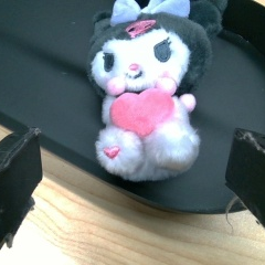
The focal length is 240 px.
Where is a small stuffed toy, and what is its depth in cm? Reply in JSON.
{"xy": [145, 94], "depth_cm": 11.8}
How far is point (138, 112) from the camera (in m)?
0.114
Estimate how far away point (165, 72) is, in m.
0.126
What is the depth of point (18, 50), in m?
0.192
